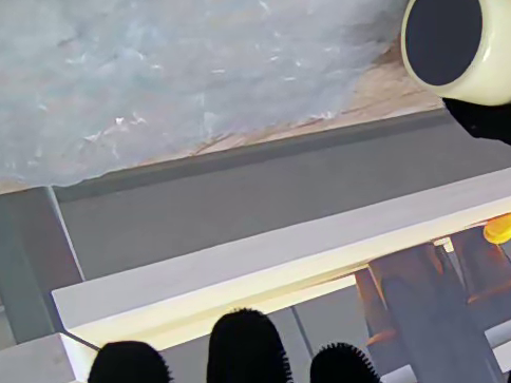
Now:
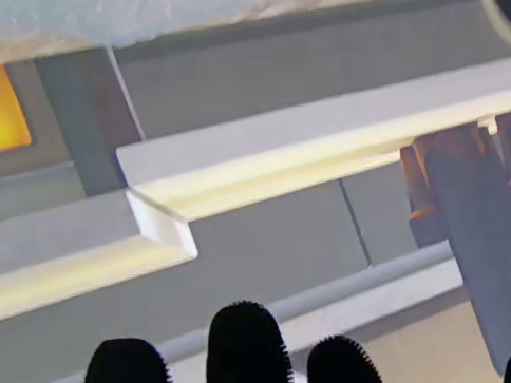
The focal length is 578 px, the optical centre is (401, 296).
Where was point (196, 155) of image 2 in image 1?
[141, 292]
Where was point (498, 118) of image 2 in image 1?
[454, 237]
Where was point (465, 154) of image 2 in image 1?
[422, 274]
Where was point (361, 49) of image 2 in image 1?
[312, 179]
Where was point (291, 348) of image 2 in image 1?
out of view
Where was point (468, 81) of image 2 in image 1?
[420, 205]
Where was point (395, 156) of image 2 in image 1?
[350, 281]
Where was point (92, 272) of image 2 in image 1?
out of view
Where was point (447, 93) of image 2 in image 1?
[400, 217]
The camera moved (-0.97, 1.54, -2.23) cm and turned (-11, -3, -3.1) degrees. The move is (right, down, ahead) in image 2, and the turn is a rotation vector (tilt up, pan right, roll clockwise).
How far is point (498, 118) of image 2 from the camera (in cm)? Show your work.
In image 1: (454, 237)
Lens distortion: small
With the camera's turn undone = (454, 237) rotated by (11, 3, 3.1) degrees = (494, 124)
Disparity in y = 124 − 118 = 6 px, too small to triangulate
Estimated depth ≈ 58.2 cm
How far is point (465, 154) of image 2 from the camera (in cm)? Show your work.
In image 1: (422, 274)
Lens distortion: small
With the camera's turn undone = (422, 274) rotated by (11, 3, 3.1) degrees = (458, 162)
Disparity in y = 162 − 154 = 8 px, too small to triangulate
Estimated depth ≈ 56.4 cm
